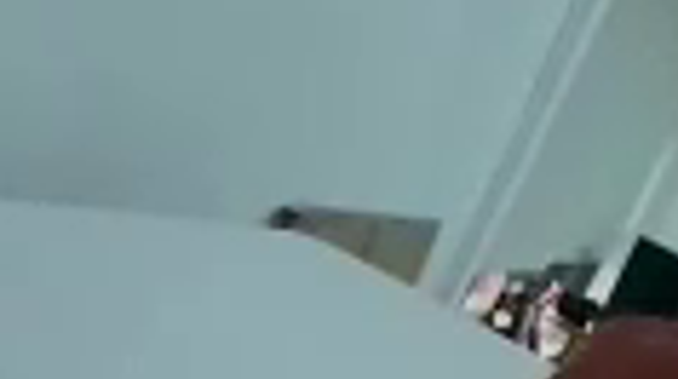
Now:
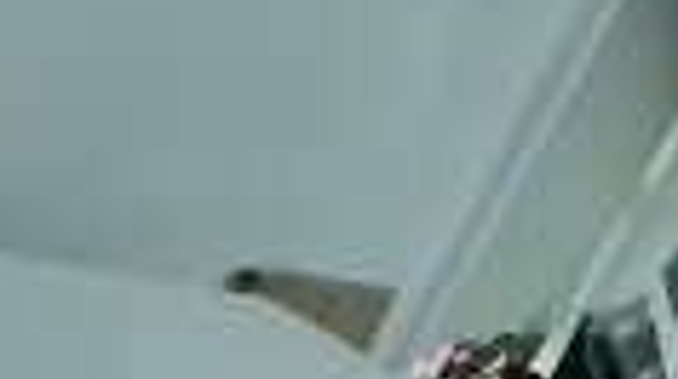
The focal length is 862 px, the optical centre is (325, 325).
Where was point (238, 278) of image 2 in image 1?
[277, 216]
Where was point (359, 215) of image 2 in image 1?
[396, 148]
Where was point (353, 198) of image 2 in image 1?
[387, 132]
